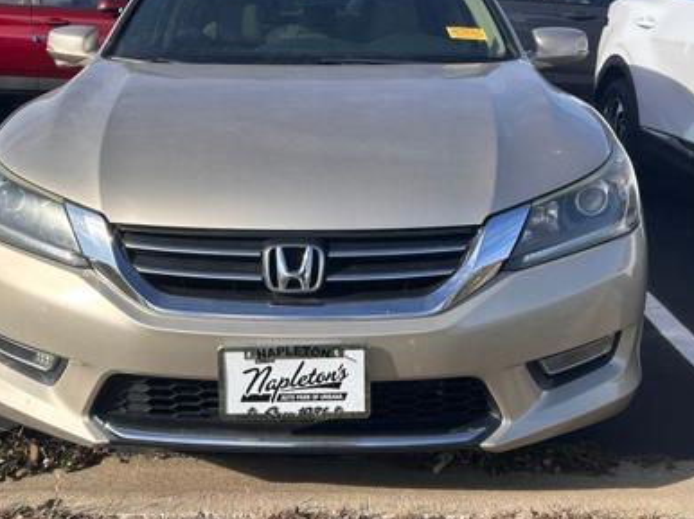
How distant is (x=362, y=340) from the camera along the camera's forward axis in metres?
2.17

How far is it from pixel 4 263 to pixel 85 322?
1.04 ft

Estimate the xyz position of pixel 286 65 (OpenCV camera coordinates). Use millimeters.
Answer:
(-214, -690, 3212)

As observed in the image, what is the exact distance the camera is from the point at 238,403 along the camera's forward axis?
224 cm

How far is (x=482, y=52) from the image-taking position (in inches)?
134

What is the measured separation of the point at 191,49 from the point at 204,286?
1437 mm

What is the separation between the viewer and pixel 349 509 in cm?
253

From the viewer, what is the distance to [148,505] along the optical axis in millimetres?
2538

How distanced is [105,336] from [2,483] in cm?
75

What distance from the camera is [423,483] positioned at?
267 centimetres

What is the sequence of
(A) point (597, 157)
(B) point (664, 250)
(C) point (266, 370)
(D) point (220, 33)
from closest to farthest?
(C) point (266, 370) → (A) point (597, 157) → (D) point (220, 33) → (B) point (664, 250)

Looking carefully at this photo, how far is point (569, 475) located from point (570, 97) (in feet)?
4.10

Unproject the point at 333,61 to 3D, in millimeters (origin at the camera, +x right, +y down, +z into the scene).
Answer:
(-49, -714, 3271)

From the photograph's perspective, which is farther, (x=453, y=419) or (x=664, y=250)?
(x=664, y=250)

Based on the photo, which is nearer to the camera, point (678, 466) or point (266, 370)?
point (266, 370)

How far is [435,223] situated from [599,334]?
0.54m

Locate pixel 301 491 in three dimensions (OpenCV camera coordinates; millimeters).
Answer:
(-133, 665, 2629)

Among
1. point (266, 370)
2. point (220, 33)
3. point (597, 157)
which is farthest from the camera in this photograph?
point (220, 33)

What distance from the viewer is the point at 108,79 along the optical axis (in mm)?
3053

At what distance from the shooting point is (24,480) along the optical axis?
2.67m

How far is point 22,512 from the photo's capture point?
2473mm

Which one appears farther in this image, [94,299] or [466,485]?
[466,485]

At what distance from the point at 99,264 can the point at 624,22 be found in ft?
15.5
